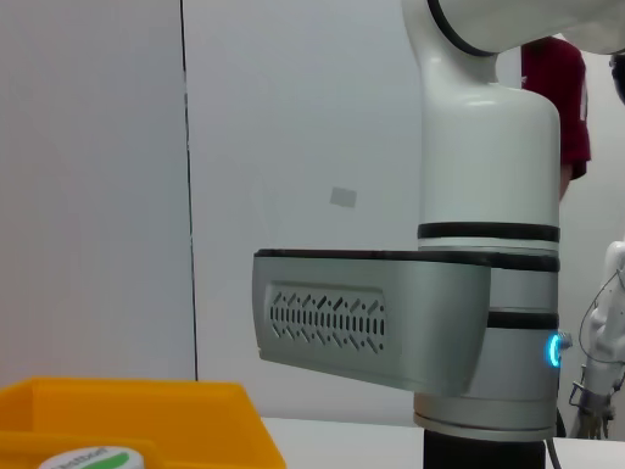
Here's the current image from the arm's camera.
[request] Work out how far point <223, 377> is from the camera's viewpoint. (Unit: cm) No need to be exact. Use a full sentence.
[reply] Seen from the camera, point <223, 377> lies at a depth of 92 cm.
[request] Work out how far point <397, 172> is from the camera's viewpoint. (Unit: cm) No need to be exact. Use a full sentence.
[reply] Seen from the camera, point <397, 172> lies at a depth of 86 cm.
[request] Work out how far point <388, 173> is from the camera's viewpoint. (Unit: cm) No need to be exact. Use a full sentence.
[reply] Seen from the camera, point <388, 173> lies at a depth of 86 cm.
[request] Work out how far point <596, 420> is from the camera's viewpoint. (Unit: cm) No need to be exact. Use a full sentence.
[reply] Seen from the camera, point <596, 420> lies at a depth of 201 cm.
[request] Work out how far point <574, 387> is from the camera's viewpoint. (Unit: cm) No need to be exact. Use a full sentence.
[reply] Seen from the camera, point <574, 387> lies at a depth of 206 cm.
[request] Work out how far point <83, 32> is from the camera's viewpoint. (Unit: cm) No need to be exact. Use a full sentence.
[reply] Seen from the camera, point <83, 32> lies at a depth of 73 cm.
